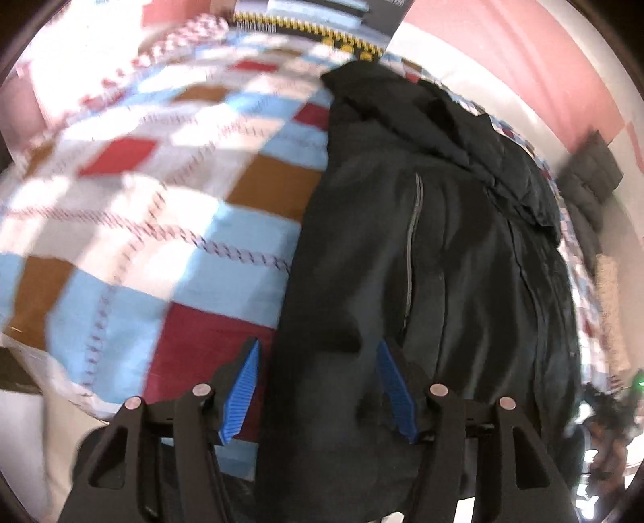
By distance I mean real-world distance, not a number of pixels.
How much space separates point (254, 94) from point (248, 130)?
96 millimetres

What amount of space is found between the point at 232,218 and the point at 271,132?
12.4 centimetres

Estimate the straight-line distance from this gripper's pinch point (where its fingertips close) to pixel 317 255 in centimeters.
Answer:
4.8

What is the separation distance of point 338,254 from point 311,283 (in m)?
0.026

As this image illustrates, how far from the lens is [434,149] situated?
10.33 inches

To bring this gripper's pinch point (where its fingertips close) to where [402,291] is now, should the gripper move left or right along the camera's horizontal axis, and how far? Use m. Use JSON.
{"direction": "right", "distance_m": 0.055}

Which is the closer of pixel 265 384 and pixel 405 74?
pixel 265 384

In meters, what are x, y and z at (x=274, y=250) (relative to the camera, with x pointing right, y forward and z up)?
(-0.029, 0.163, 0.017)

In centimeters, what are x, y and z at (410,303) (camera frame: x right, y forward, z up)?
(6.0, 15.1, -1.8)

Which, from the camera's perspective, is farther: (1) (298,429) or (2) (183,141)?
(2) (183,141)

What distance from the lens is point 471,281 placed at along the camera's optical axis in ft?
0.582

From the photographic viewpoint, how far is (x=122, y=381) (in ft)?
0.333

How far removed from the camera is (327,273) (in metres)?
0.138

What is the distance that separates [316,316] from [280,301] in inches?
1.29

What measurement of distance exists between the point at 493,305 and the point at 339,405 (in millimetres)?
159

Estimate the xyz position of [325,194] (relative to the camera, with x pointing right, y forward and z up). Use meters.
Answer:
(0.005, 0.167, 0.058)

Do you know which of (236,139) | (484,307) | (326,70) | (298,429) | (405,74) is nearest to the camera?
(298,429)

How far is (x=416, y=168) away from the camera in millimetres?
217

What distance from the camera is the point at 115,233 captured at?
0.128 meters

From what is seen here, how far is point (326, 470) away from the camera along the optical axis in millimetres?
97

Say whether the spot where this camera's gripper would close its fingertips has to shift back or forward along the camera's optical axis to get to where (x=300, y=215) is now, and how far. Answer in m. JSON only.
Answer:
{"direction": "forward", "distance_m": 0.053}

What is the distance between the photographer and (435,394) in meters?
0.069

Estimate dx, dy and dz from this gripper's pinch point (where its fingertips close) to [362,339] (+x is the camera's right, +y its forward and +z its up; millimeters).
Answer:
(25, 0, 0)

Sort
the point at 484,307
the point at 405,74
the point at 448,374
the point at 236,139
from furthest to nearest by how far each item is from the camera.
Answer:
the point at 405,74 > the point at 236,139 > the point at 484,307 > the point at 448,374

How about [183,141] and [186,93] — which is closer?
[183,141]

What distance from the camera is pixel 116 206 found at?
135 mm

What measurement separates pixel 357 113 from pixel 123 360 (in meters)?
0.320
